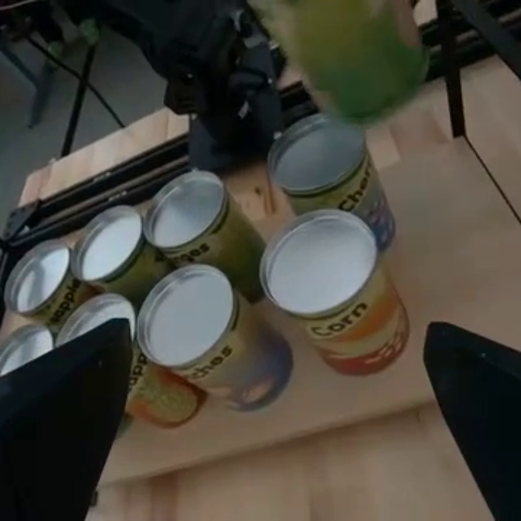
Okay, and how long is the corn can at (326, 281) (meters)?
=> 0.111
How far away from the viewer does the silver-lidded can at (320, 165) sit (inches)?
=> 12.0
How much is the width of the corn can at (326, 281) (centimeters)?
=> 5.6
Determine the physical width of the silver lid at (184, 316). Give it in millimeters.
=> 68
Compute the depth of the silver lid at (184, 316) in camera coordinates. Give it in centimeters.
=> 28.7
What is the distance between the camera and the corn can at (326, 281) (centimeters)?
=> 25.5
